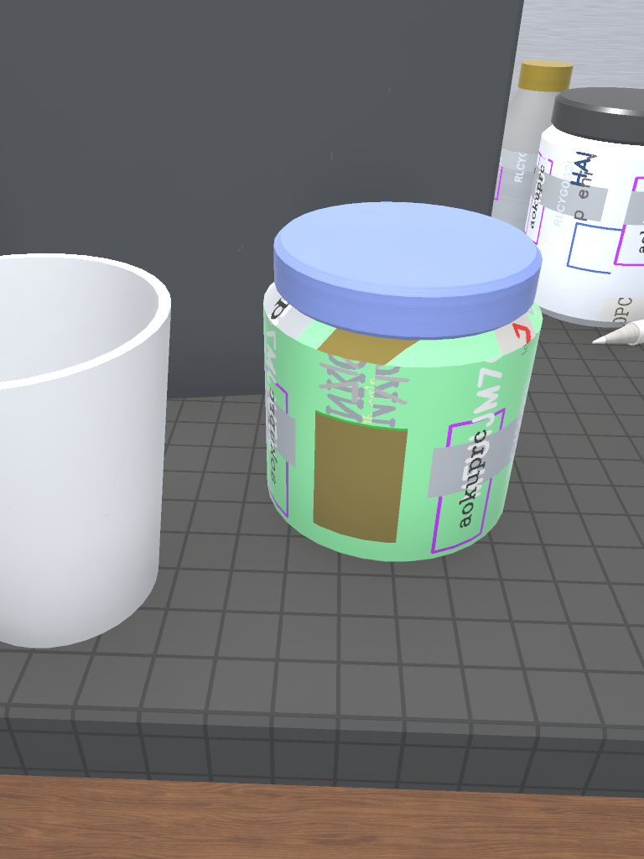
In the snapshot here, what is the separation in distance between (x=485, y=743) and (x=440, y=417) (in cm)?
8.6

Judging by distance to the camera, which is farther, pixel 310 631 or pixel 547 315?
pixel 547 315

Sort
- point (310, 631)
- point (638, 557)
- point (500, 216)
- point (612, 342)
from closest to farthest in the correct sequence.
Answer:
point (310, 631), point (638, 557), point (612, 342), point (500, 216)

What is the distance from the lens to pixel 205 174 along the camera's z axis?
0.266 metres

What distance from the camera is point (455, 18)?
0.816 feet

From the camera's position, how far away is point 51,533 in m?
0.174

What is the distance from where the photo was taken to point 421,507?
0.703ft

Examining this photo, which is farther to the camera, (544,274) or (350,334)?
(544,274)

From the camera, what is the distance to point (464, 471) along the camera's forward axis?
211mm

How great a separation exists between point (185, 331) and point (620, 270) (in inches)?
8.67

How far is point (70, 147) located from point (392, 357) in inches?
5.91

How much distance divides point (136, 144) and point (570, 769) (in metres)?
0.242

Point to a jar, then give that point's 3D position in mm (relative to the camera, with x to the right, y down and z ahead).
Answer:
[397, 375], at (20, -14, 190)

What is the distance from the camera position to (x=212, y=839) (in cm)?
100.2

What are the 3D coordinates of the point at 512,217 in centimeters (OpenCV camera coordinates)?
(12.0, -13.3, 45.3)

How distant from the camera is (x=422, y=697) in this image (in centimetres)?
19.1

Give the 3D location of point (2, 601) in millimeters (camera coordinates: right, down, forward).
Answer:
(-83, 45, 188)

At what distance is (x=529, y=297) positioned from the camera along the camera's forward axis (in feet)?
0.653
